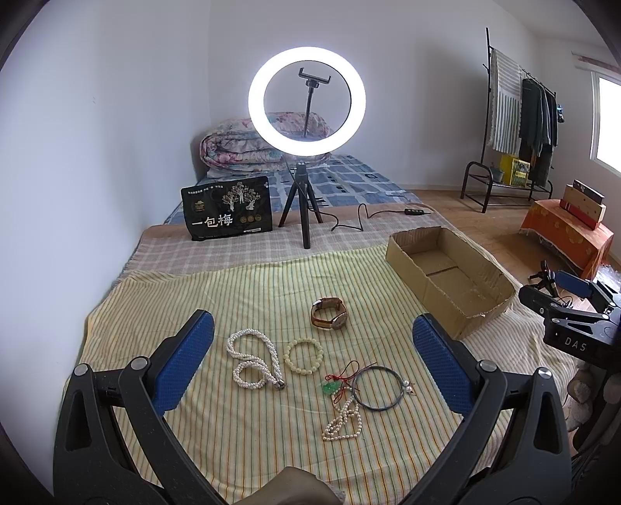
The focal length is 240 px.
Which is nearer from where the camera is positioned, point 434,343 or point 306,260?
point 434,343

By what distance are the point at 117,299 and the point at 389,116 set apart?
196.7 cm

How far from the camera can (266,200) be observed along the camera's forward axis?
602 mm

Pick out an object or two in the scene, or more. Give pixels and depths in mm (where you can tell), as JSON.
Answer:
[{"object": "wire hoop", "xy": [377, 388]}, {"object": "striped cloth", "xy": [252, 295], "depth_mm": 422}, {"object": "small pearl strand", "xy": [344, 423]}]

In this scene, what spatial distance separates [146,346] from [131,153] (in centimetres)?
53.9

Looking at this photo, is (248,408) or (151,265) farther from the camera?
(151,265)

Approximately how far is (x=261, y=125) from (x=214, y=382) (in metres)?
0.487

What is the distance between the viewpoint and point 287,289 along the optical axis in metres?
0.438

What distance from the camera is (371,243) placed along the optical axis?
581 mm

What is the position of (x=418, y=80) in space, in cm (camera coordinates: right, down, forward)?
(86.4, -133.8, 145.5)

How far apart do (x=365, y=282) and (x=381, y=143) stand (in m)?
1.625

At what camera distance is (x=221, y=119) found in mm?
1431

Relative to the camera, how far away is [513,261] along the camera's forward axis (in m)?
1.030

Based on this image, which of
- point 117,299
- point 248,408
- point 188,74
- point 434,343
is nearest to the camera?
point 434,343

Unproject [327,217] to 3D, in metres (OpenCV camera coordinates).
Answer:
(0.047, -0.083, 0.701)

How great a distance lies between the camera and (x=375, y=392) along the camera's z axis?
261 millimetres

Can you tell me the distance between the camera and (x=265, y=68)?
0.384 metres

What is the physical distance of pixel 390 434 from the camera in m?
0.208
